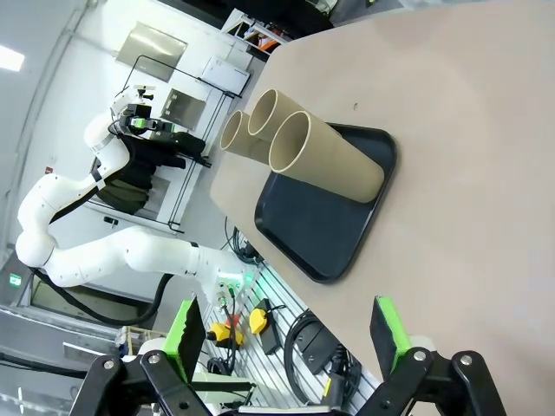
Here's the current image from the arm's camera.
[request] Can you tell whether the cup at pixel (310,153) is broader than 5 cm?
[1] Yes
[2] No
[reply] 1
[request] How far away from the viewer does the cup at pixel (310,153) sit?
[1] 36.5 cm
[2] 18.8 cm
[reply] 1
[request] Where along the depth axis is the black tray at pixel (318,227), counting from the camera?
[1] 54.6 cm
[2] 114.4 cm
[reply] 1
